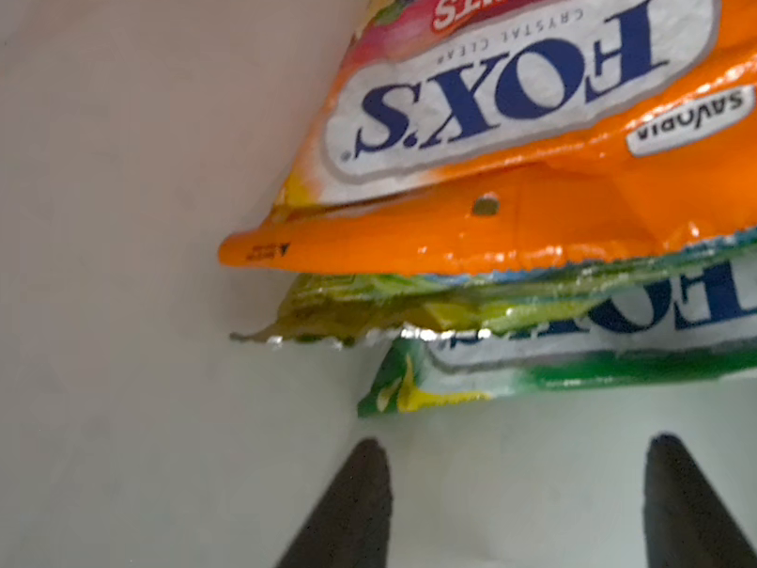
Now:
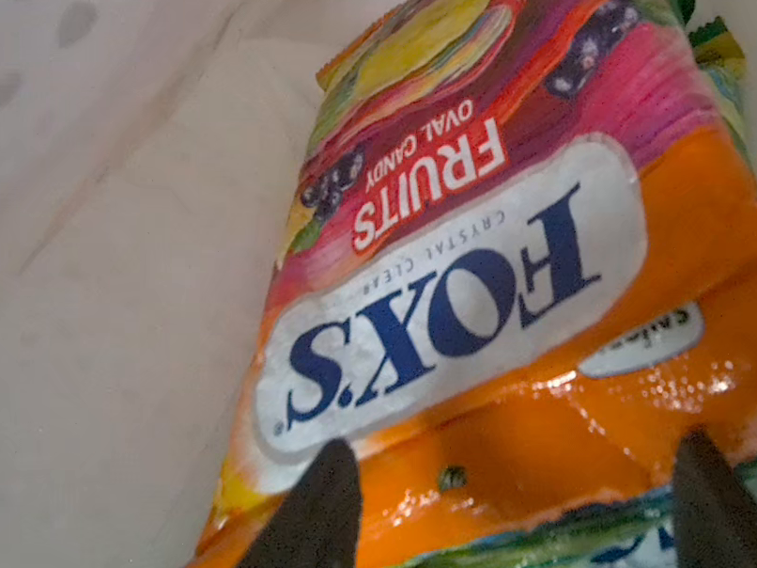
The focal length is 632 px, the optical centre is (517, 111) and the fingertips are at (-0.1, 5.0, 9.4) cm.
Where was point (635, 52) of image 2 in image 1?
out of view
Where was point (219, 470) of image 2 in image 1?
[283, 183]
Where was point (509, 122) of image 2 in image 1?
out of view
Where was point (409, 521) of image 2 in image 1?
[448, 240]
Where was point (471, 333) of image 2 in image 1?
[536, 103]
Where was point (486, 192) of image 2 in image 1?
out of view
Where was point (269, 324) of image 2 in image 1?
[343, 78]
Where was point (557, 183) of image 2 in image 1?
out of view
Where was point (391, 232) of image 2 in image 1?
[470, 16]
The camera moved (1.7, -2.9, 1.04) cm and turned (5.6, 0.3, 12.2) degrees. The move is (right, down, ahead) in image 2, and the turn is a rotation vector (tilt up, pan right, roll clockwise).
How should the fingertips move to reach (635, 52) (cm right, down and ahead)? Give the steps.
Match in image 1: out of view, so can't triangulate
Depth ≈ 12.1 cm
Right of the camera = (x - centre x) × depth / focal length = (635 - 517) × 12.1 / 632 = 2.3 cm
Down from the camera = (y - centre y) × depth / focal length = (52 - 111) × 12.1 / 632 = -1.1 cm
From the fingertips = (right, down, depth) - fingertips = (2.3, -1.1, 12.1) - (-0.1, 5.0, 9.4) = (2.4, -6.1, 2.7) cm
Would the fingertips close on that exact spot? no
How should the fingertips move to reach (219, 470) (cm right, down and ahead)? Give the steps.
Match in image 1: (283, 183)
Lens distortion: small, but non-square pixels can throw off triangulation
Depth ≈ 15.0 cm
Right of the camera ≈ -7.1 cm
Down from the camera ≈ 8.0 cm
From the fingertips = (right, down, depth) - fingertips = (-7.1, 8.0, 15.0) - (-0.1, 5.0, 9.4) = (-7.0, 3.0, 5.6) cm
Would the fingertips close on that exact spot? no
